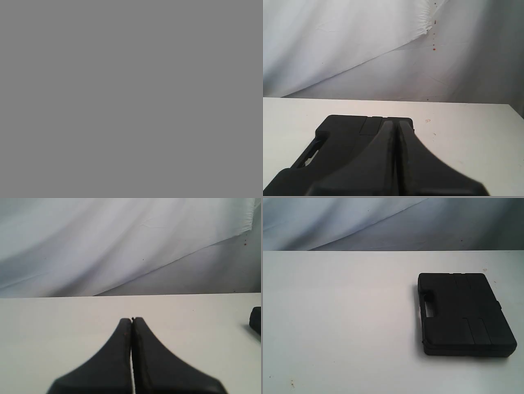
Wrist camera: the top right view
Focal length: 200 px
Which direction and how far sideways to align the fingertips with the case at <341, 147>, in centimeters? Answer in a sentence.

With respect to the gripper tips, the lateral displacement of the case at <341, 147> is 9.9 cm left.

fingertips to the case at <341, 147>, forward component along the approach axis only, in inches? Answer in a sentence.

Along the tool axis, the case at <341, 147> sits beyond the tool tip by 8.9 in.

